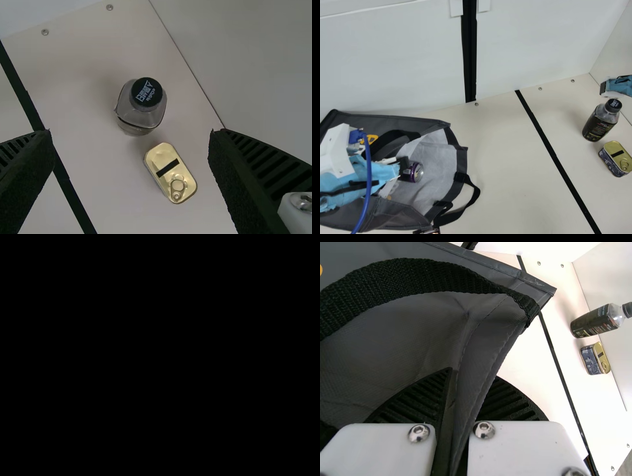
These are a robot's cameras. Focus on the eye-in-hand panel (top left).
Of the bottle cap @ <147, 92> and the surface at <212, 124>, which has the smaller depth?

The bottle cap @ <147, 92>

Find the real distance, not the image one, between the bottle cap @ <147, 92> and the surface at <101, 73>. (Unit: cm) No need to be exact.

20 centimetres

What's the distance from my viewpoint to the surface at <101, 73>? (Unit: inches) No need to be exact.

17 inches

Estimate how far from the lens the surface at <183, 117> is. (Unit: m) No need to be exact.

0.45 metres

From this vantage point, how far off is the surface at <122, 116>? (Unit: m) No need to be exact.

0.30 metres

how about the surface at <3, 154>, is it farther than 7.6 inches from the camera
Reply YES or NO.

NO

